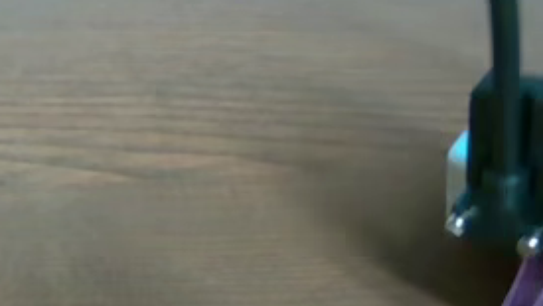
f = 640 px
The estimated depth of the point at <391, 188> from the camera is 0.34 metres.
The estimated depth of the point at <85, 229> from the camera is 0.28 metres.
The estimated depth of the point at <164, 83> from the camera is 0.38 metres.
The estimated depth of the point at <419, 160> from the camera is 0.36 metres.
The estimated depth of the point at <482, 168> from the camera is 0.18 metres.
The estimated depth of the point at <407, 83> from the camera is 0.41 metres.
